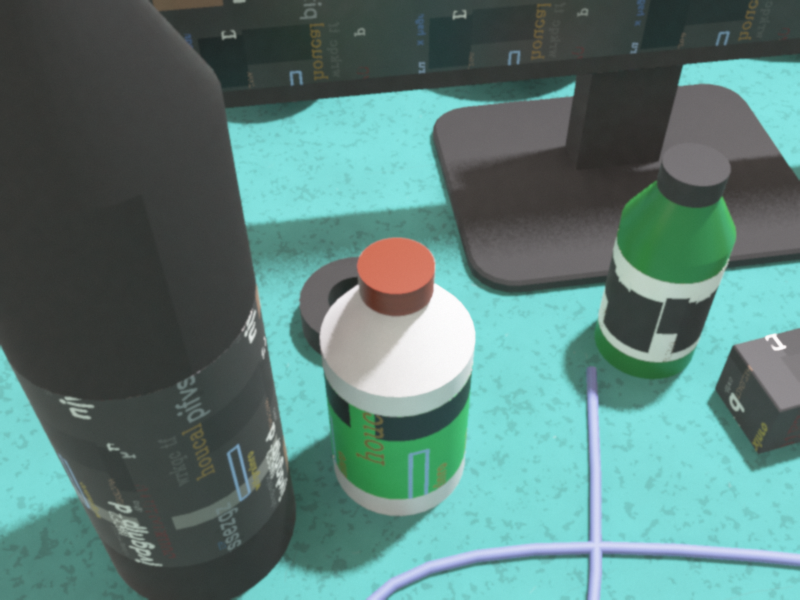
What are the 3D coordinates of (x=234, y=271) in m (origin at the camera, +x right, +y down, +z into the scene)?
(-0.052, -0.009, 0.292)

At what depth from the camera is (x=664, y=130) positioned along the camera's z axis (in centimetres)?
57.4

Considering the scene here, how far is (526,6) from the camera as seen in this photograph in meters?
0.483

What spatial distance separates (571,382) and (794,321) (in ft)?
0.446

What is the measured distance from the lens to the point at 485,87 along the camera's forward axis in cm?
66.5

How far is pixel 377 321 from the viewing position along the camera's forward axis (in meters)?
0.360

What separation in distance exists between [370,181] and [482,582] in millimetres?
280

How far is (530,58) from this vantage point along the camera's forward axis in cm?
50.8

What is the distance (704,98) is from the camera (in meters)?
0.638

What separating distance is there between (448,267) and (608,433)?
0.459 feet

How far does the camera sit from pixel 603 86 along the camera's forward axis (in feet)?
1.778

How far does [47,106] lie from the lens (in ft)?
0.737

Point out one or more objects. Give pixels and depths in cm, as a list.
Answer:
- bottle [667, 265]: 42.7 cm

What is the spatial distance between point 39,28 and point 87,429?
13.8 centimetres

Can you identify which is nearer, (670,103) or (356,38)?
(356,38)

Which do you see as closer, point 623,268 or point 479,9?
point 623,268

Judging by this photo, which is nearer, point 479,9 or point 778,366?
point 778,366

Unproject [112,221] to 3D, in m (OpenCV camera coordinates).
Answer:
(-0.075, -0.020, 0.240)
